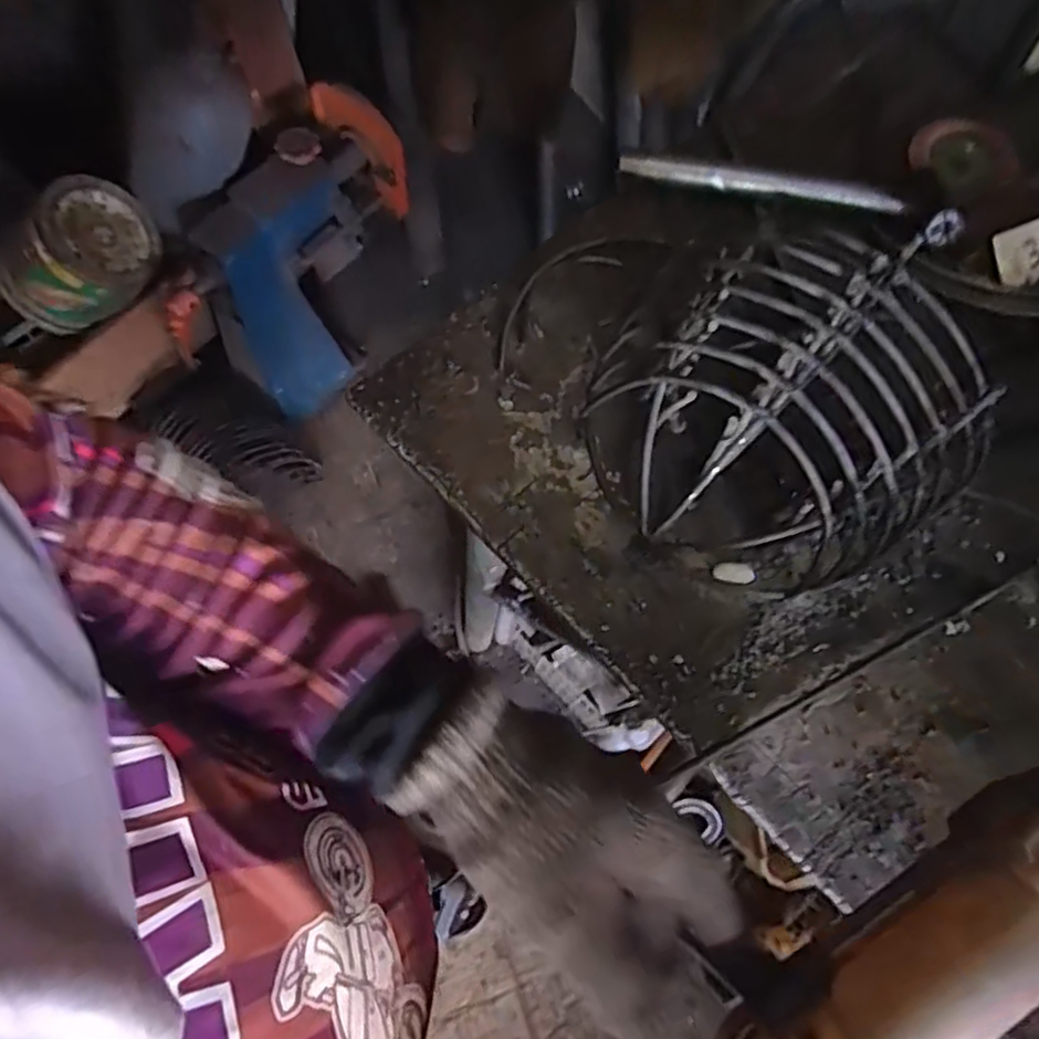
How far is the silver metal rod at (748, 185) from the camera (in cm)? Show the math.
Endpoints: (617, 165), (911, 205)
Actual span ≈ 21.3 cm
Apparent span = √((911 − 617)² + (205 − 165)²) = 297 px
Focal length ≈ 730 px
Depth = focal length × actual span ÷ apparent span = 730 × 21.3 ÷ 297 = 52.4 cm
